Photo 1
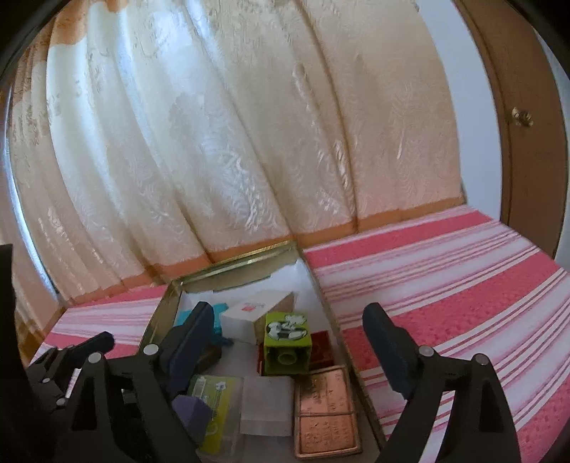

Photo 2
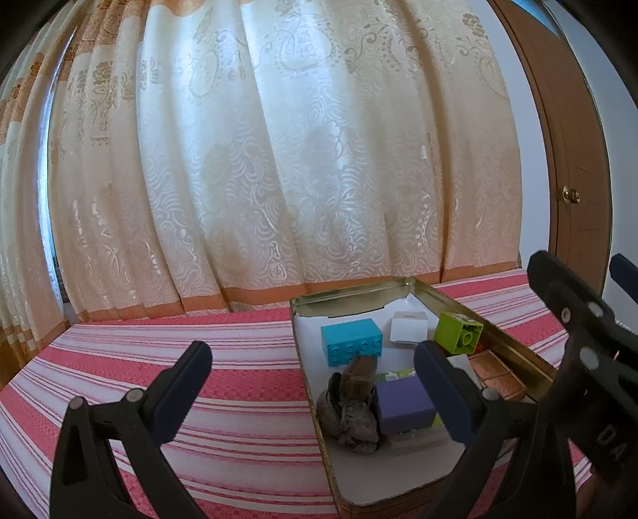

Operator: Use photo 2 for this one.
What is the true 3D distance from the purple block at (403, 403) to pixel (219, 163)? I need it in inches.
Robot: About 16.2 inches
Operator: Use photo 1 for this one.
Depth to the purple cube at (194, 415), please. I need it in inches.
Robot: About 4.1 inches
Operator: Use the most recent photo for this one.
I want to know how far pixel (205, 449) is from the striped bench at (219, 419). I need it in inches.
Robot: About 1.5 inches
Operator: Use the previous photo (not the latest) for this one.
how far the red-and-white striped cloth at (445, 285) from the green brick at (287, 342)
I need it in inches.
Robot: About 7.8 inches
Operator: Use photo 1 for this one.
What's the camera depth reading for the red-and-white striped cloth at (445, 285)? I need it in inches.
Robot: About 8.0 inches
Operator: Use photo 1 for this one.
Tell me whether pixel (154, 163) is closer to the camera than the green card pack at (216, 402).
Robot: No
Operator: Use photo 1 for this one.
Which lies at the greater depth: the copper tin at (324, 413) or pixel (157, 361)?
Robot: The copper tin at (324, 413)
